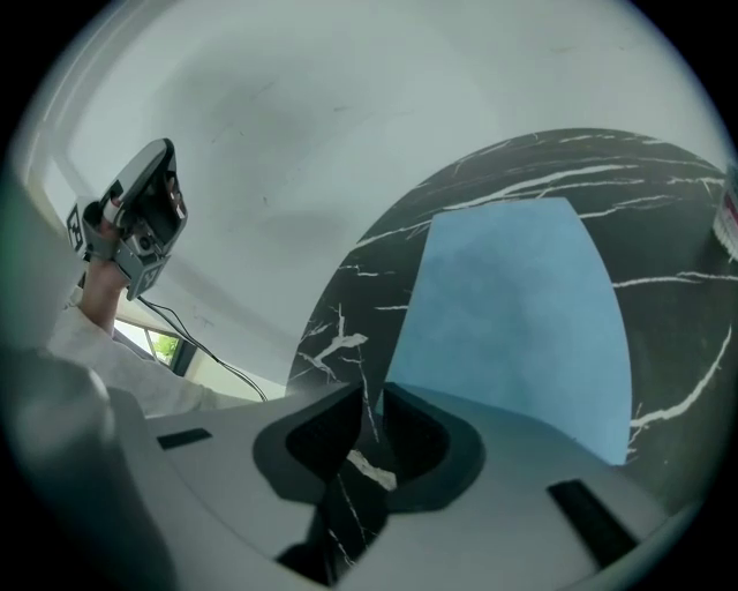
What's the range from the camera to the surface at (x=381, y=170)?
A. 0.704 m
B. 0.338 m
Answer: B.
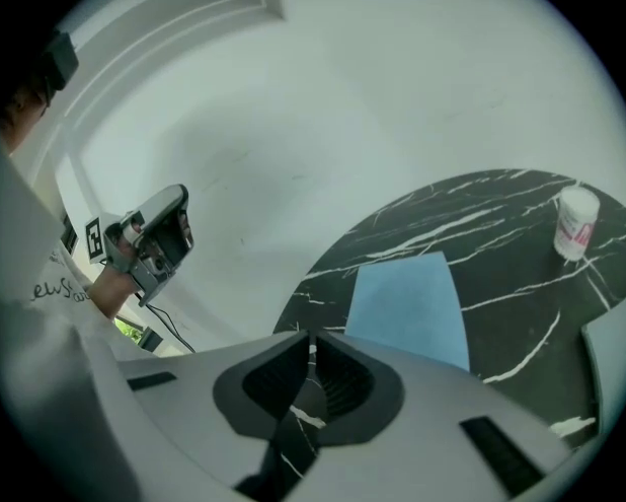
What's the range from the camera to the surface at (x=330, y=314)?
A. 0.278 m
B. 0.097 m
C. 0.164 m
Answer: A.
